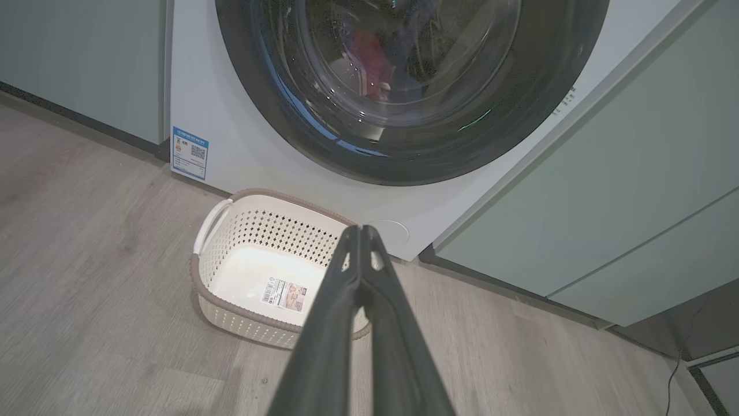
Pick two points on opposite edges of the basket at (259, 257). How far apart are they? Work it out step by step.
Physical span ≈ 24.4 cm
Edges: (227, 331), (286, 196)
Apparent span = √((286 − 227)² + (331 − 196)²) = 147 px
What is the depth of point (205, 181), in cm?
61.7
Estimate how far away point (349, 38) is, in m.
0.422
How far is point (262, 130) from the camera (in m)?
0.507
